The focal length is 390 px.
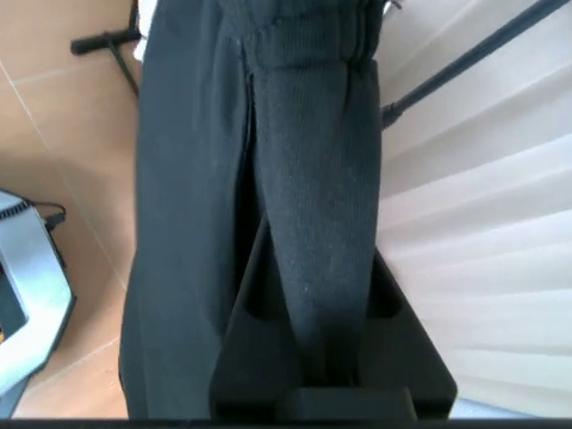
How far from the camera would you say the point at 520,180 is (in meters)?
0.942

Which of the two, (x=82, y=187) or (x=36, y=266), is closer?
(x=36, y=266)

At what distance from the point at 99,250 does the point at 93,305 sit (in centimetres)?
16.0

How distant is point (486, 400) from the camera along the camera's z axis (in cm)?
138.8

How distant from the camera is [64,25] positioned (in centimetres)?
125.8

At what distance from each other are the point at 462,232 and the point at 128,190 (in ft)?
3.404

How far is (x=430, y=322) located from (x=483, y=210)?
0.559m

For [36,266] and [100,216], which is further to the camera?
[100,216]

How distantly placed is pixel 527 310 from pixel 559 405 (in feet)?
1.095

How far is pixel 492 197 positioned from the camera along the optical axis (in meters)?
1.020

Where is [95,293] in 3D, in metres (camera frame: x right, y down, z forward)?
(-0.554, 0.231, 1.111)

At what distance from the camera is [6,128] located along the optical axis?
1105mm

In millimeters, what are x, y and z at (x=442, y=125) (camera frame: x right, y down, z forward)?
(423, -240, 1049)

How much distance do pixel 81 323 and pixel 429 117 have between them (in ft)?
3.708

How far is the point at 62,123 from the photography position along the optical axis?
1.181m

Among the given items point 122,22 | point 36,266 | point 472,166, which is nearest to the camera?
point 36,266

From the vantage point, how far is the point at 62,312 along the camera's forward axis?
82.6 centimetres

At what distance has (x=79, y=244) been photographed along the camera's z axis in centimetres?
112.1

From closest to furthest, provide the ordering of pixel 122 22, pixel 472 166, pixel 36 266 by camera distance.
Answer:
pixel 36 266, pixel 472 166, pixel 122 22

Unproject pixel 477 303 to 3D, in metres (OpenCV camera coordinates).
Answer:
(0.602, 0.279, 1.223)

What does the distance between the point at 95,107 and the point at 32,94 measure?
0.587 ft

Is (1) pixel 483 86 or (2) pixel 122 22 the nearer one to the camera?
(1) pixel 483 86

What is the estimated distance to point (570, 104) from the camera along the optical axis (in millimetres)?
796
